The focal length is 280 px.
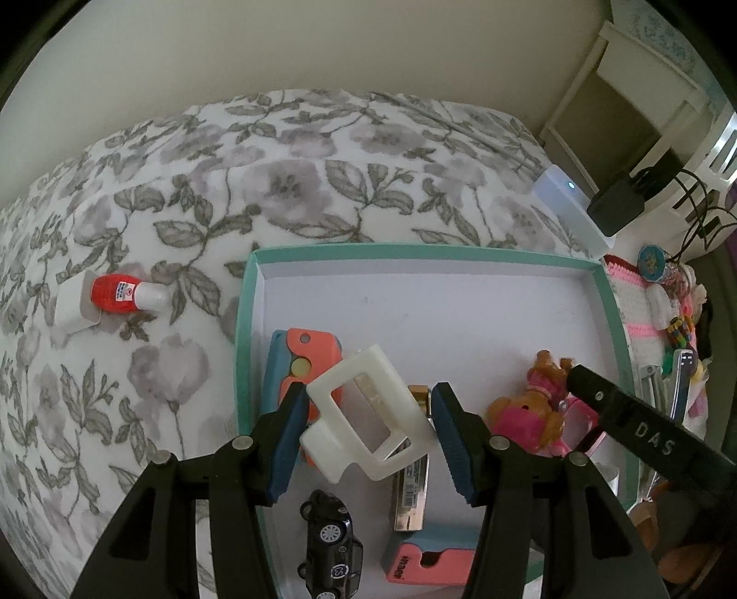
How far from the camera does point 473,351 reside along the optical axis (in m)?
0.177

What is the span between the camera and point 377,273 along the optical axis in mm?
185

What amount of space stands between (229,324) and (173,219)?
0.114m

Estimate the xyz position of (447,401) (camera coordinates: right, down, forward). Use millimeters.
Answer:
(28, 30, 94)

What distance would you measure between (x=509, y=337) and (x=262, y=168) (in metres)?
0.231

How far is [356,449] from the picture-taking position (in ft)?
0.352

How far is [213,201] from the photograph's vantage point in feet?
0.633

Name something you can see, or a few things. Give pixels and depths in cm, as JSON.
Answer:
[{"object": "teal-rimmed white tray", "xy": [429, 251], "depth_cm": 17.3}, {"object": "toy car", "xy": [332, 549], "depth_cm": 10.0}]

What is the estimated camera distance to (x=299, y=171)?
0.660ft

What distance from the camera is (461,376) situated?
170 mm

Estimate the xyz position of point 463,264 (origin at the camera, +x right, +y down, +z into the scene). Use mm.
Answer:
(67, -37, 188)

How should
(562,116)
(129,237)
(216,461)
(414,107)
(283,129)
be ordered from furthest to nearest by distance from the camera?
(562,116) → (414,107) → (283,129) → (129,237) → (216,461)

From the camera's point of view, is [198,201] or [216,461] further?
[198,201]

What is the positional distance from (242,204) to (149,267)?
0.089 metres

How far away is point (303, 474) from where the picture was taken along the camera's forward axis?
5.45 inches

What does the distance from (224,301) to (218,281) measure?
0.016m

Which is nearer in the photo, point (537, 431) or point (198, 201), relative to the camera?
point (537, 431)

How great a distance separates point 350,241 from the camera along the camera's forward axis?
197 mm
